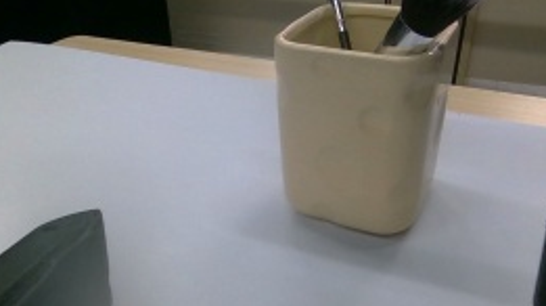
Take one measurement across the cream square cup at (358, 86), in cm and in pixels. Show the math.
Real size ≈ 13.0 cm
Edge pixels: (342, 225), (368, 5)
Apparent size = sqrt((368 - 342)^2 + (225 - 5)^2) = 222 px
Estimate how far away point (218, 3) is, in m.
1.654
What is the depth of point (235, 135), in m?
0.371
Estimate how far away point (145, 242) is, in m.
0.274
